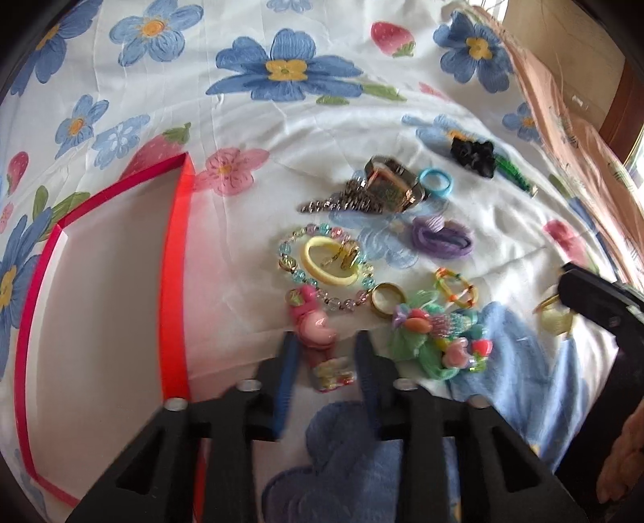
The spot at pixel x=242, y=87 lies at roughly 12 inches from the camera.
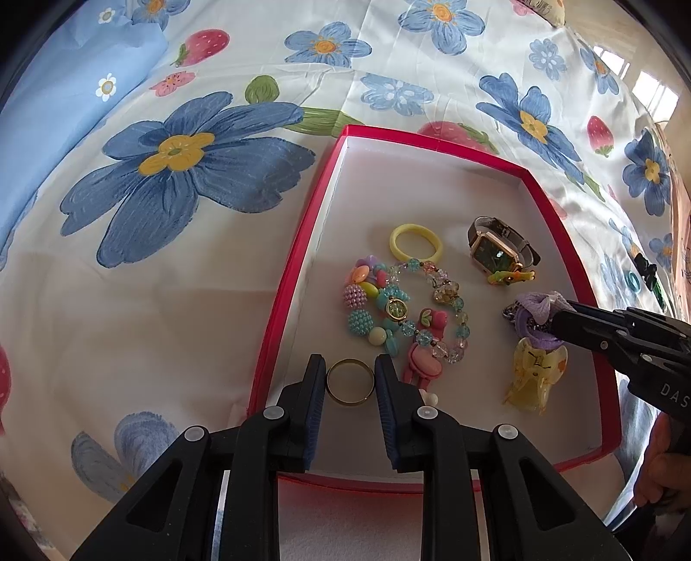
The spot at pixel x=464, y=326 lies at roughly 6 inches from the camera.
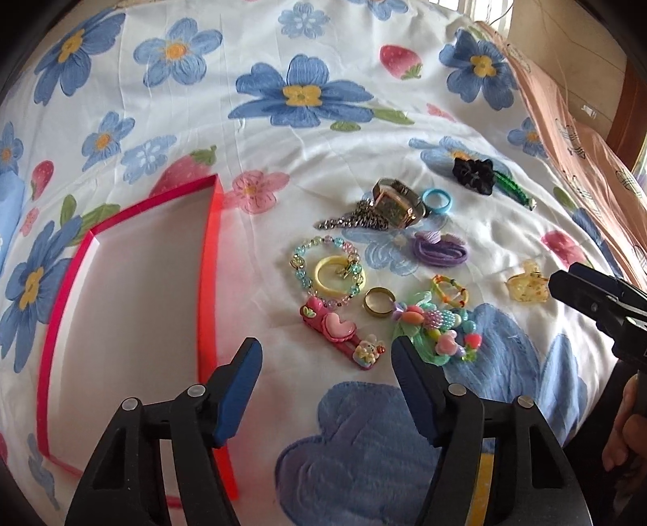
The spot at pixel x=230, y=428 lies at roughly 3 inches from the camera.
